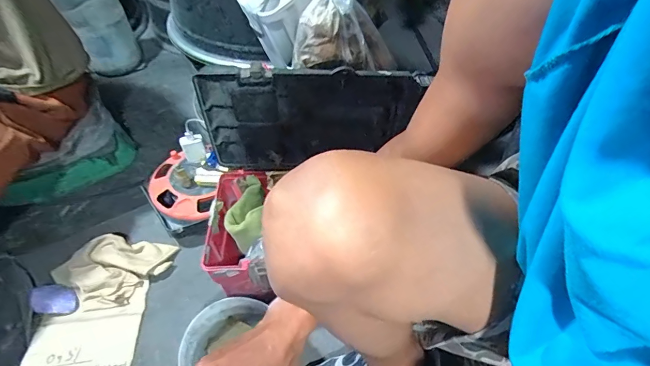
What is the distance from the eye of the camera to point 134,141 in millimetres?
1011

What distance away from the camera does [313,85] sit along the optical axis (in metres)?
0.58

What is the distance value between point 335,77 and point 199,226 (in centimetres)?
43.4

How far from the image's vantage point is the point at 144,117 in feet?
3.66

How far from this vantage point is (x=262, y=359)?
0.37 meters

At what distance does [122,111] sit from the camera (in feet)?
3.60

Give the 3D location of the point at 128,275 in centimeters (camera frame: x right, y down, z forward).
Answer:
(-35.7, 17.1, 75.3)

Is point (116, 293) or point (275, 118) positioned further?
point (116, 293)

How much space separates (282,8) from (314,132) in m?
0.20

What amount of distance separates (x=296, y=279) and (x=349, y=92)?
41.5 centimetres

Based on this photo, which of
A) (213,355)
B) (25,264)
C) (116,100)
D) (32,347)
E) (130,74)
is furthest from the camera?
(130,74)

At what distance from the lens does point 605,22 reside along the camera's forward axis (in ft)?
0.51

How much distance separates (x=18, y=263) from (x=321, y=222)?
33.23 inches

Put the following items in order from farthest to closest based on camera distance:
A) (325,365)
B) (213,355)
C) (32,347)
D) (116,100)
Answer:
(116,100)
(32,347)
(325,365)
(213,355)

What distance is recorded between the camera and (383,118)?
65.2cm

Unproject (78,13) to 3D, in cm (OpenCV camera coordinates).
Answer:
(-62.9, -43.7, 108.6)

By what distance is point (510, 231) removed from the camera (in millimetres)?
305

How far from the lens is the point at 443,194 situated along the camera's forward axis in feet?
0.83

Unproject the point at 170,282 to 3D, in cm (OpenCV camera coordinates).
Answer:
(-28.5, 18.7, 75.9)

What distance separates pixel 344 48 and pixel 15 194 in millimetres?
760

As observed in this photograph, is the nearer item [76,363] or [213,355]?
[213,355]

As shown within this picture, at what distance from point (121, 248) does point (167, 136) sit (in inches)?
15.90

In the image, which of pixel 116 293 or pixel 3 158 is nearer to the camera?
pixel 3 158
